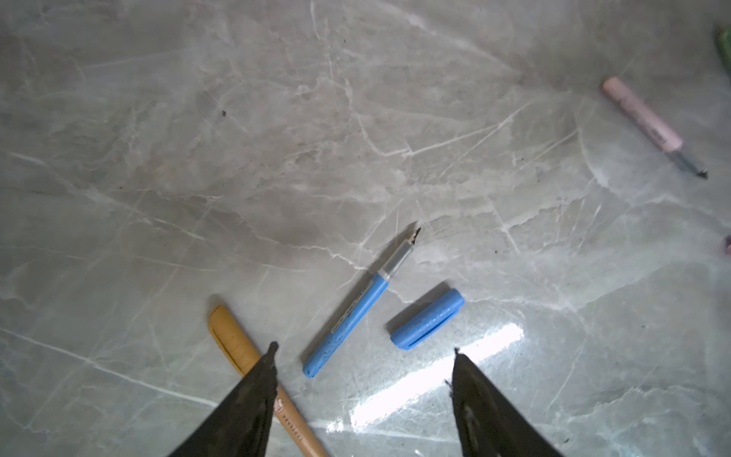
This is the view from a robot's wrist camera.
Getting the brown pen located at (234, 343) to the blue pen located at (377, 286) means moving it which way on screen, right or left?
A. left B. right
B. right
Hey, is the pink pen located at (661, 134) at most 0.65 m away from the gripper's fingertips if you measure in a straight line?
A. Yes B. No
A. Yes
In the wrist camera image, which vertical direction is the brown pen located at (234, 343) from the pink pen located at (661, 134)? Choose down or up.
A. down B. up
A. down
To be placed on the blue pen located at (377, 286), does the pink pen located at (661, 134) have to go down or up in the frame?
A. up B. down
B. down
